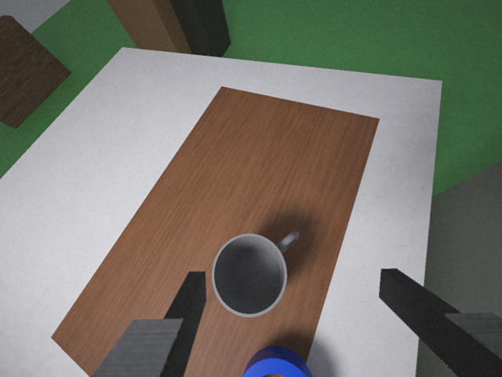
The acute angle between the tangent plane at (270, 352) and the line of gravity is 0 degrees.
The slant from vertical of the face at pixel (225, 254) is 2 degrees.
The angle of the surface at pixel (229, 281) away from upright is 6 degrees.
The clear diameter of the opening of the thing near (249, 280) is 3.6 inches.
